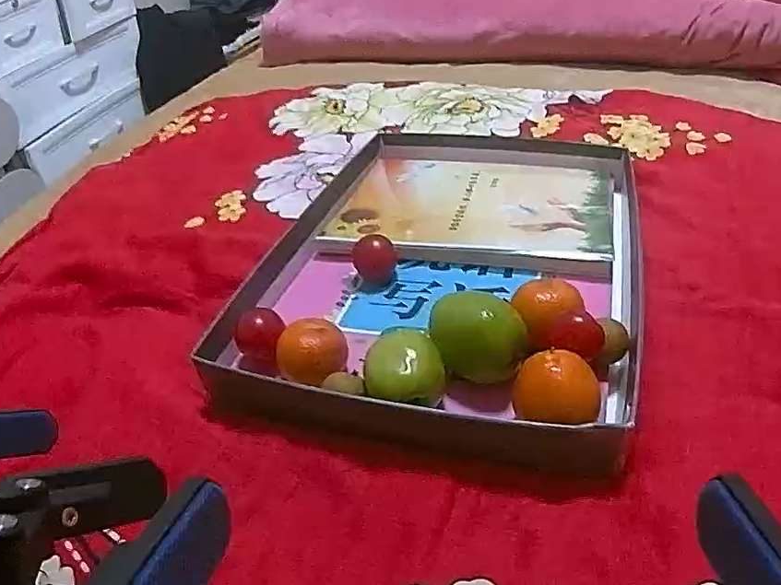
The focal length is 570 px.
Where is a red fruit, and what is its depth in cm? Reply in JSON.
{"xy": [577, 330], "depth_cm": 27.8}
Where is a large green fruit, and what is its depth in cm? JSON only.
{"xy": [480, 333], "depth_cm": 27.4}
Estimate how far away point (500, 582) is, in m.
0.212
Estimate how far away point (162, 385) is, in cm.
29.7
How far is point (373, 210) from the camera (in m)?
0.422
